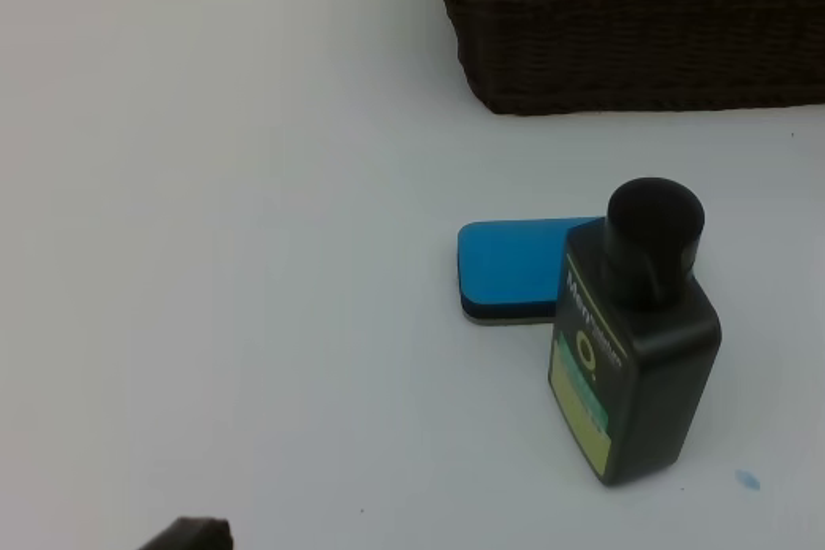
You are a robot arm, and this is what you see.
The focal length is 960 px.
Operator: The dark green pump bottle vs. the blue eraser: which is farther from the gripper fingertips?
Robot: blue eraser
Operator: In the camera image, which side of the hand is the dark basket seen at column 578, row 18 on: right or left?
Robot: right
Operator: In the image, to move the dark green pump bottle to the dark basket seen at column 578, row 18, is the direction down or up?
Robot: up
